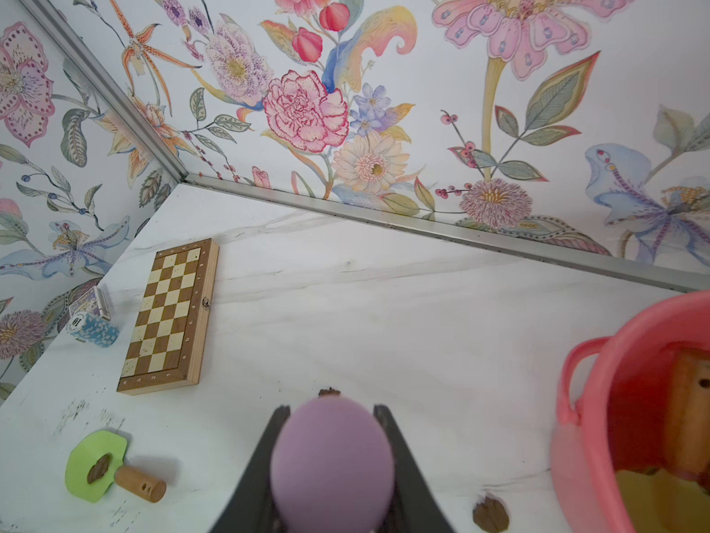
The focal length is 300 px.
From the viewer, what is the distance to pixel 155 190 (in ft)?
2.33

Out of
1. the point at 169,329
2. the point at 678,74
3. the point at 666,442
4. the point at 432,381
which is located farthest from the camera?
the point at 169,329

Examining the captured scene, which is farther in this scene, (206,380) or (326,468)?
(206,380)

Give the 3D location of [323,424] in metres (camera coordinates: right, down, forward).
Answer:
(-0.007, 0.032, 0.068)

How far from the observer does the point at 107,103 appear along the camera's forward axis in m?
0.58

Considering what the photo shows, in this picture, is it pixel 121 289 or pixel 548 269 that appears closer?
pixel 548 269

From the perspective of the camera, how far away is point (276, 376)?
42.8 centimetres

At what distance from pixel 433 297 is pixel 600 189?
0.23 meters

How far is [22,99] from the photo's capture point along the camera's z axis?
471 mm

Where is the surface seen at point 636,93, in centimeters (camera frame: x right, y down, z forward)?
(25.7, -14.8, 29.8)

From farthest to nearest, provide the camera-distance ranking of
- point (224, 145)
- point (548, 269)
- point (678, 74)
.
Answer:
point (224, 145) > point (548, 269) > point (678, 74)

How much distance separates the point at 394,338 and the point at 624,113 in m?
0.33

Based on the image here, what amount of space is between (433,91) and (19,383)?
82.3 cm

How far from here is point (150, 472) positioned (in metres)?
0.40

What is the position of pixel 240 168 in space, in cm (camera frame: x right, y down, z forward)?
(-25.1, -19.9, 63.3)

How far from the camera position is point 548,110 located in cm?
33.6

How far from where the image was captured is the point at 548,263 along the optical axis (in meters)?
0.45

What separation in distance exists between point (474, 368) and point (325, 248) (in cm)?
27.8

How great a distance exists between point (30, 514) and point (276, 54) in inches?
27.10

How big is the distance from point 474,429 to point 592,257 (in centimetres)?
27.2

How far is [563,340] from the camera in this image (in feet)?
1.25

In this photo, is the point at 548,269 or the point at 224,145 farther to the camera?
the point at 224,145

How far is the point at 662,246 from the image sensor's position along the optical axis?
0.41 m
